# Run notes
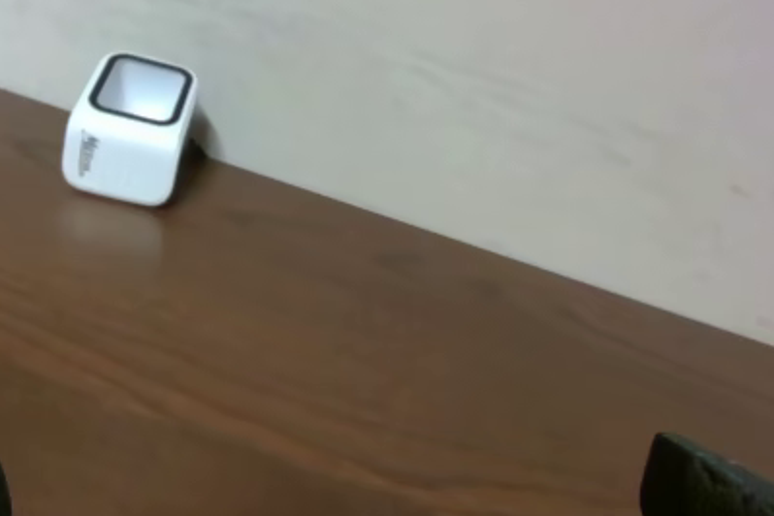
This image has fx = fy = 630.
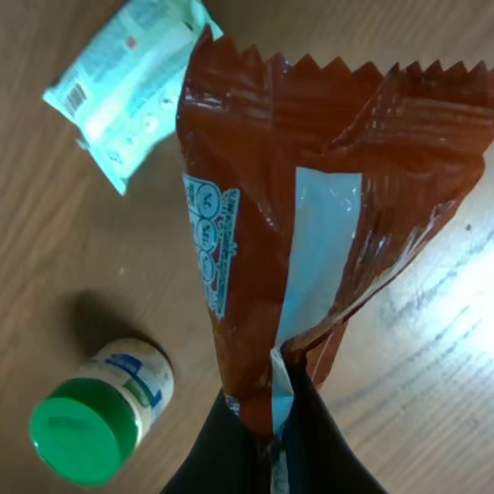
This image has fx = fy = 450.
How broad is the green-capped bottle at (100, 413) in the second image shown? 0.061 metres
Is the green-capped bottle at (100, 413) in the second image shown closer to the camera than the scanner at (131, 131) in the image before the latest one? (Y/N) Y
